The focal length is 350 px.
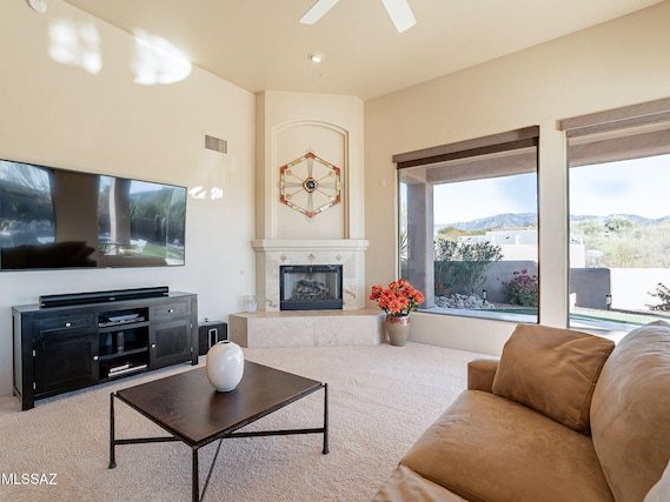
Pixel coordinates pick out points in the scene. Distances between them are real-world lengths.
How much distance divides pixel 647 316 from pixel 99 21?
5880mm

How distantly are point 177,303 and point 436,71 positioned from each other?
3.96 m

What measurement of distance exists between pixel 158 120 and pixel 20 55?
1.16 meters

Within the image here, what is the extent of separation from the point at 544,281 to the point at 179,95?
178 inches

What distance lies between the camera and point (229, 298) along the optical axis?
4.52 metres

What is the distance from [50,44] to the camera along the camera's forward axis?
2.99m

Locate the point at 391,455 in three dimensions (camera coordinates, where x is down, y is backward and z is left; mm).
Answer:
(1166, -1997, -321)

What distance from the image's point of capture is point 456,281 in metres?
4.49

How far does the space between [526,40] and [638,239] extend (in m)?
2.27

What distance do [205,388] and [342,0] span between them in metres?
3.27

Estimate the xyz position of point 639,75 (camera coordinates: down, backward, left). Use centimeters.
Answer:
(-159, -321, -277)

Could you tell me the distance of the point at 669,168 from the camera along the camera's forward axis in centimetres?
319

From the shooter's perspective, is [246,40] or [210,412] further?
[246,40]

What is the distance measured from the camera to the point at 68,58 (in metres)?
3.11

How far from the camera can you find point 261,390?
1929mm

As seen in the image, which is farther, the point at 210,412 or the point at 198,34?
the point at 198,34

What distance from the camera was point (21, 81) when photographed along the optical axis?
2.84 m

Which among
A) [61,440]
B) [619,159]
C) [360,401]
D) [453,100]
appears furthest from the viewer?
[453,100]

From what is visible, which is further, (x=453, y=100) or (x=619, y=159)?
(x=453, y=100)

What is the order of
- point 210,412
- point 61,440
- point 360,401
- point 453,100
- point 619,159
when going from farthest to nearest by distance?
point 453,100, point 619,159, point 360,401, point 61,440, point 210,412

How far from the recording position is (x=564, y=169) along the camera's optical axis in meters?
3.65

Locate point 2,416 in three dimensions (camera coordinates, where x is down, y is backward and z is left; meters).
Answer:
(1.16, -2.42, 2.33)

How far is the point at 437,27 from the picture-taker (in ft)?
11.3
